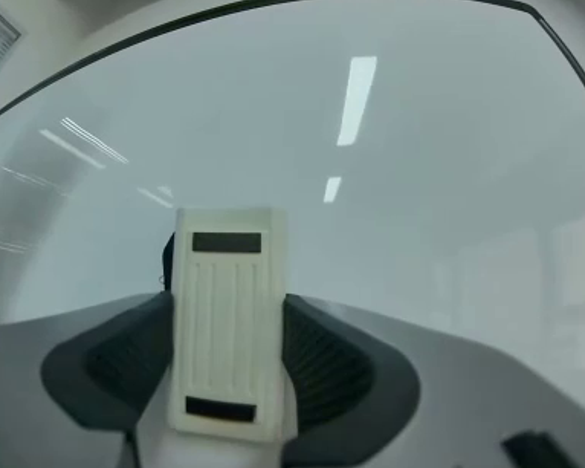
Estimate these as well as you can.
From the lens, the cream eraser at (x=225, y=314) is about 9.5 cm away.
From the lens, pixel (x=385, y=74) is about 15.2 cm away.
The camera sees pixel (x=122, y=43) at a depth of 18.9 cm.
A string stretched from pixel (x=210, y=28) to the cream eraser at (x=225, y=314) would measure 27.2 cm.
The range from the camera to pixel (x=211, y=372) is 9.2 cm.
The Euclidean distance from pixel (x=211, y=372) to pixel (x=95, y=35) measures 160.2 cm.
The actual distance between pixel (x=122, y=43) and pixel (x=92, y=282) is close to 31.7 cm.
